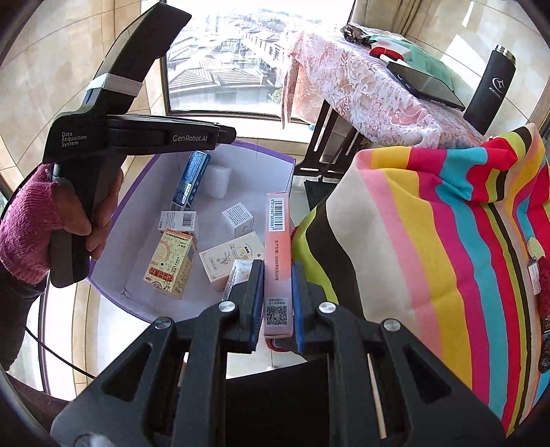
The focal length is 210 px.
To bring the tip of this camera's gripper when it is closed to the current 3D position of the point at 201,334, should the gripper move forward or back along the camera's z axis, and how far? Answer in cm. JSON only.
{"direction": "back", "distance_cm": 6.8}

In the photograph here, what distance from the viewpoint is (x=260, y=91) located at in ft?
3.65

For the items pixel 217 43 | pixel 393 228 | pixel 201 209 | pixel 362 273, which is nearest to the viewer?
pixel 393 228

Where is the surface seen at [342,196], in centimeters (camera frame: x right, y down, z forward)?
(6.7, -1.8, 21.4)

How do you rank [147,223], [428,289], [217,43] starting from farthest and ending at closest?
[217,43], [147,223], [428,289]

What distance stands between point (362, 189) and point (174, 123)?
163 mm

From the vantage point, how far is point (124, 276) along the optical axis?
27.6 cm

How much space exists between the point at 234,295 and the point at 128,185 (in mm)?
1126

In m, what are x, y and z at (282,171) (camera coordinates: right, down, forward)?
(0.008, -0.077, 0.381)

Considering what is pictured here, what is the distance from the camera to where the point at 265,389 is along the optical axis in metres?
0.21

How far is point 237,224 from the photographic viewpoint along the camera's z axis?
0.35m

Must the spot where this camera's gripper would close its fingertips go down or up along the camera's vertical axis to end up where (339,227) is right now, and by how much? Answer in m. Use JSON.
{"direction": "up", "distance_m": 0.023}

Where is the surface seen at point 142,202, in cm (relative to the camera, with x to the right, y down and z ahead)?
(-22.7, -2.0, 30.1)

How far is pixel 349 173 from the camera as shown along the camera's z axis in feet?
0.71

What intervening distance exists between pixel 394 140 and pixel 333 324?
0.24 meters

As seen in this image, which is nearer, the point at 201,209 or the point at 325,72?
the point at 201,209

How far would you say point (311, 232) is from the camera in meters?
0.26

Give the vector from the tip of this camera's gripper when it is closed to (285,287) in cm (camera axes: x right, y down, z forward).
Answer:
(0.3, 0.3, -2.0)

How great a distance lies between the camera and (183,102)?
1.09 metres

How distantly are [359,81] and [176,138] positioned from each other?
33.7cm

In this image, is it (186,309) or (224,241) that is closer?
(186,309)

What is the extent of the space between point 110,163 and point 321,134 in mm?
865

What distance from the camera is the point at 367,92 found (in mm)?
283

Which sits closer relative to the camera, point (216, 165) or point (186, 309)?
point (186, 309)

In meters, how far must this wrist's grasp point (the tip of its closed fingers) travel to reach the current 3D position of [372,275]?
0.09

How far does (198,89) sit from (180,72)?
16.6 cm

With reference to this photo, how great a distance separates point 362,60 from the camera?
28.5cm
